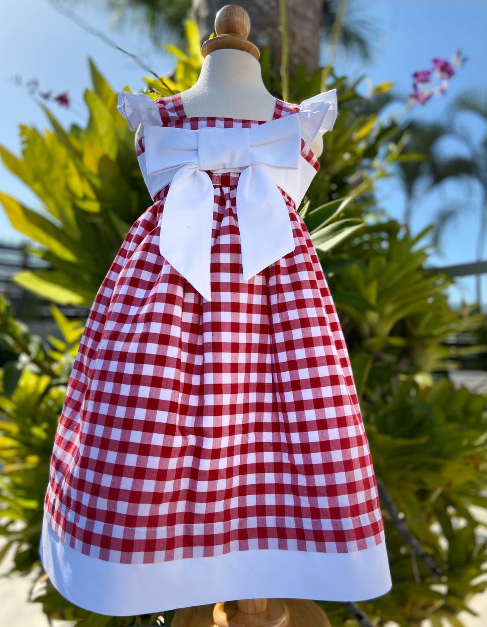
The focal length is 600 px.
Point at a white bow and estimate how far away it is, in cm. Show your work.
Location: (200, 193)
Opposite edges: (191, 283), (253, 126)
Size in pixels = √((253 - 191)² + (283 - 126)²) = 169 px
Physical size ≈ 19.5 cm
Distance = focal length × physical size / size in pixels = 600 × 19.5 / 169 = 69.2 cm
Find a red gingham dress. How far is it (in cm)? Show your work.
Location: (210, 406)
Opposite edges: (169, 606), (214, 120)
Size in pixels = √((214 - 169)² + (606 - 120)²) = 488 px
Physical size ≈ 51.7 cm
Distance = focal length × physical size / size in pixels = 600 × 51.7 / 488 = 63.6 cm
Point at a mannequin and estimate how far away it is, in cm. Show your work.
Location: (232, 90)
Opposite edges: (200, 74), (322, 139)
Size in pixels = √((322 - 200)² + (139 - 74)²) = 138 px
Physical size ≈ 17.1 cm
Distance = focal length × physical size / size in pixels = 600 × 17.1 / 138 = 74.3 cm
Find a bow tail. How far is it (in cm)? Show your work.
Location: (189, 227)
Opposite edges: (186, 168), (206, 299)
Size in pixels = √((206 - 186)² + (299 - 168)²) = 133 px
Physical size ≈ 14.8 cm
Distance = focal length × physical size / size in pixels = 600 × 14.8 / 133 = 66.8 cm
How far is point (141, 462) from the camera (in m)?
0.605
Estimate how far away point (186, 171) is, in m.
0.701
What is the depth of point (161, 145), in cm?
70.8
